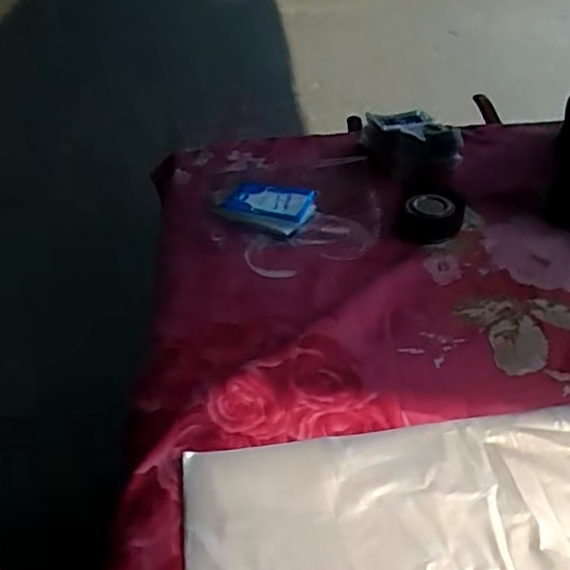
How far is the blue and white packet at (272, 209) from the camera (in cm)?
69.0
